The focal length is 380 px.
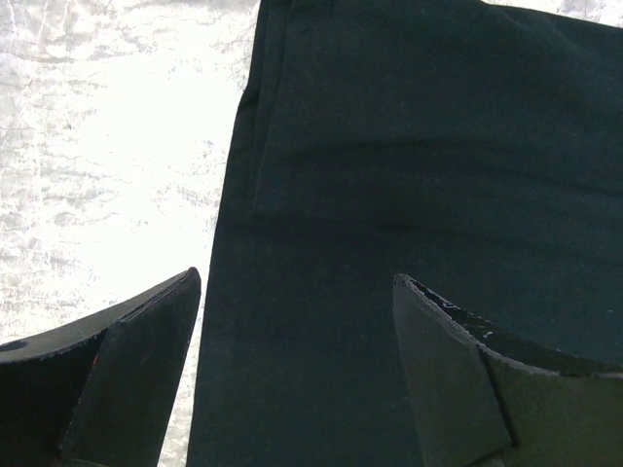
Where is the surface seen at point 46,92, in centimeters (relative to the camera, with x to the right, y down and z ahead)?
(-14.6, -7.9, 20.8)

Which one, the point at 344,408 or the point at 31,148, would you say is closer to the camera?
the point at 31,148

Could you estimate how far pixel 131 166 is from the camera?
222 millimetres

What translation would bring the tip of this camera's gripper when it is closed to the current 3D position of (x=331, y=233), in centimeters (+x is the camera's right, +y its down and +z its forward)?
(1.9, -1.9, 9.0)

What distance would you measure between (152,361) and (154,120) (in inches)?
6.16

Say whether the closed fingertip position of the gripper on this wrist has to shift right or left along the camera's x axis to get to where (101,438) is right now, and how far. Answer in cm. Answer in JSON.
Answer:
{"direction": "left", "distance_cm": 4.0}

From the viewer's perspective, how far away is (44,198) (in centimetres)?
22.1

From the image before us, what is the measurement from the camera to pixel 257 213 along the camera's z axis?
0.232 meters

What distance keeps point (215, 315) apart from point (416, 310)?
162 mm

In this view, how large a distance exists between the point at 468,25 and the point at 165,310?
220 mm

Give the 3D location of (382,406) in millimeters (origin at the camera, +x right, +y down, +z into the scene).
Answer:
(52, 123, 274)

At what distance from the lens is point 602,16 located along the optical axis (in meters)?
0.228

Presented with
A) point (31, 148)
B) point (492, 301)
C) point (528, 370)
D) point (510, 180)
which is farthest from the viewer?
point (492, 301)

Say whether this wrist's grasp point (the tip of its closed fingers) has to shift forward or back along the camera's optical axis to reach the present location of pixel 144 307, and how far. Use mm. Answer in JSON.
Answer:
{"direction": "back", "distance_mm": 47}

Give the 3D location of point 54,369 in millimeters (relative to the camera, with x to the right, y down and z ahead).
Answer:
(-45, 24, 67)

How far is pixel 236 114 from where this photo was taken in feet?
0.720

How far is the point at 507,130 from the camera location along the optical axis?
0.758 ft

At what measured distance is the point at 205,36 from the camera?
21.0cm

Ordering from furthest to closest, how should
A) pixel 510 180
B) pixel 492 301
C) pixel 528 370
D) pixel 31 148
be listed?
pixel 492 301
pixel 510 180
pixel 31 148
pixel 528 370

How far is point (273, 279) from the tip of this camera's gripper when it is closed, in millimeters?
96

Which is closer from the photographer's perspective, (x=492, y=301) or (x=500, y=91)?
(x=500, y=91)

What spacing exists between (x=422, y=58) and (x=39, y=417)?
0.229 m

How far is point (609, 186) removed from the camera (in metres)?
0.248

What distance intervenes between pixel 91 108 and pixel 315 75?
12.8 centimetres

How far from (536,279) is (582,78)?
13.0 centimetres

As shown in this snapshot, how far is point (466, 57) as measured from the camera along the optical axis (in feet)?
0.718

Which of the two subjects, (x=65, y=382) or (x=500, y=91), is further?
(x=500, y=91)
